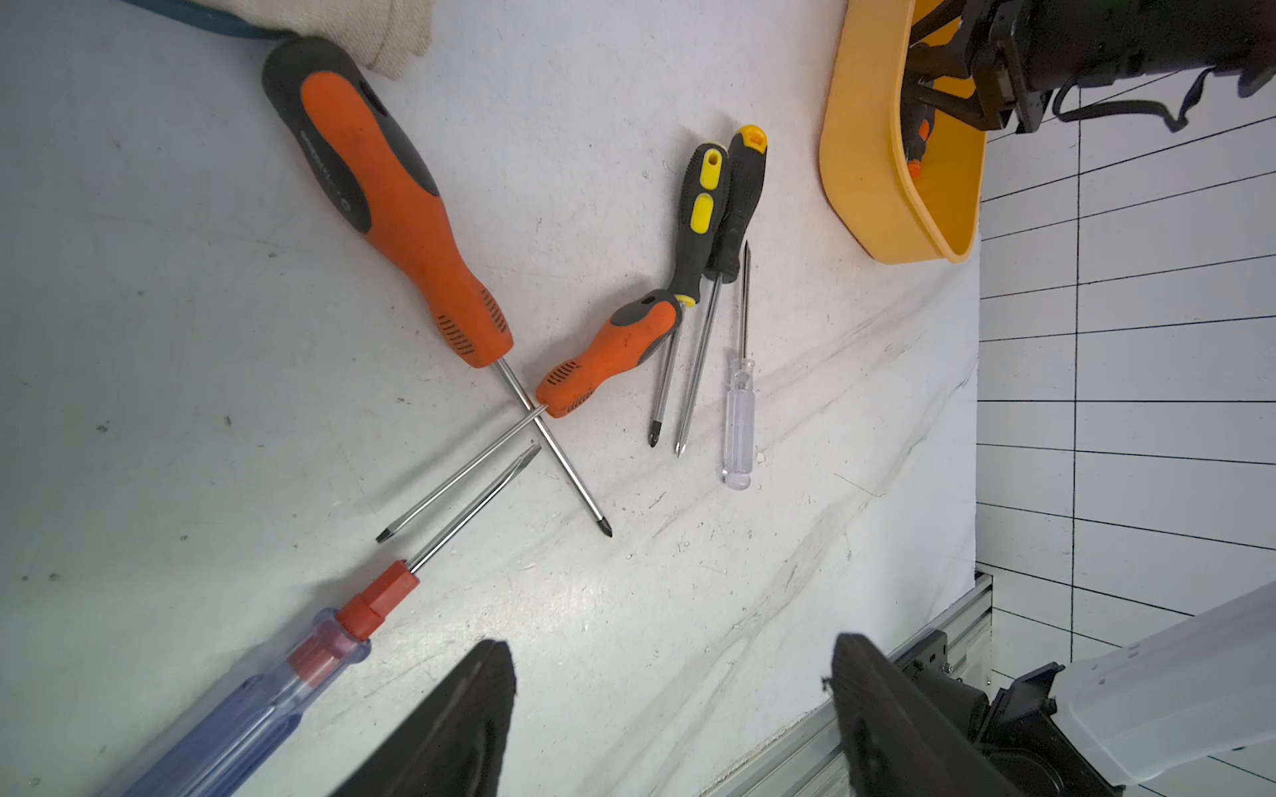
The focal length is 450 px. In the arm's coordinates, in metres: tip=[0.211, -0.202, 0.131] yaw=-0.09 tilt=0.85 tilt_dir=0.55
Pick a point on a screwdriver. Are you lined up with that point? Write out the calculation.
Screwdriver: pixel (369, 170)
Where the gripper would land if lowered vertically: (466, 534)
Offset right in the picture ≈ -0.038 m
Offset up in the picture ≈ 0.115 m
Picture right, in the arm's axes = (cos(yaw), sin(yaw)) = (cos(-0.09), sin(-0.09)) = (0.996, -0.090)
Picture up, in the arm's axes = (-sin(yaw), cos(yaw)) = (0.090, 0.996)
Move = offset right · picture right + offset up · picture up = -0.038 · (0.996, -0.090) + 0.115 · (0.090, 0.996) = (-0.027, 0.118) m
Goal = tip + move = (0.211, -0.202) + (-0.027, 0.118) = (0.184, -0.084) m
Distance to move = √((-0.027)² + 0.118²) = 0.121 m
Lined up (within 0.02 m)? 0.121 ≥ 0.02, so no
